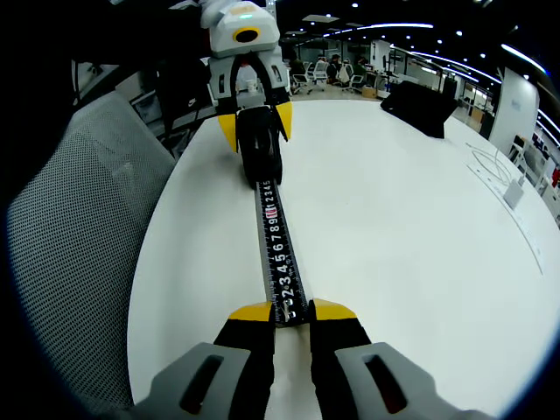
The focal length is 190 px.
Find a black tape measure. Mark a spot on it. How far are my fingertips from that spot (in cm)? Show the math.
Where the fingertips would meet: at (293, 299), depth ≈ 12.5 cm
Black tape measure: at (286, 295), depth ≈ 12.2 cm
Forward = object depth - fingertip depth = 12.2 - 12.5 = -0.3 cm
Right of the fingertips ≈ -0.5 cm
Down from the fingertips ≈ -0.6 cm
Straight-line distance = √(forward² + right² + down²) = √((-0.3)² + (-0.5)² + (-0.6)²) = 0.8 cm
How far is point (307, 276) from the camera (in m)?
0.140
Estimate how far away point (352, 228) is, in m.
0.169
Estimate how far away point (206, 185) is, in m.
0.234
